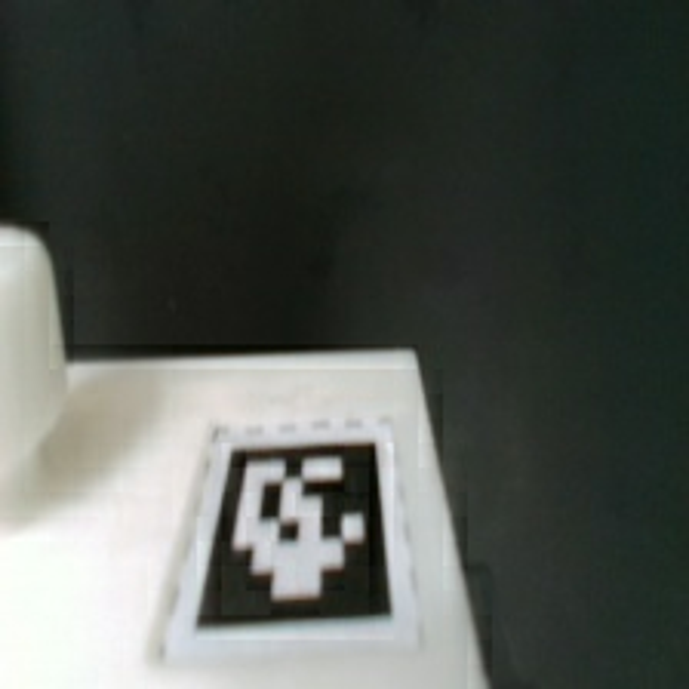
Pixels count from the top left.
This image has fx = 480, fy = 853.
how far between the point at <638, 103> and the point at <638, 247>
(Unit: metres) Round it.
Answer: ~0.02m.
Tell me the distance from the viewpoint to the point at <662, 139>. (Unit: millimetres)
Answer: ~127mm.
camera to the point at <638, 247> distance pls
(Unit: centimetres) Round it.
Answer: ~13cm.
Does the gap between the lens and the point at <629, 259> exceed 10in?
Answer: No.
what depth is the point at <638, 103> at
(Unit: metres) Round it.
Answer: ~0.12m.
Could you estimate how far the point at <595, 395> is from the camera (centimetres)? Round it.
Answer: ~14cm.
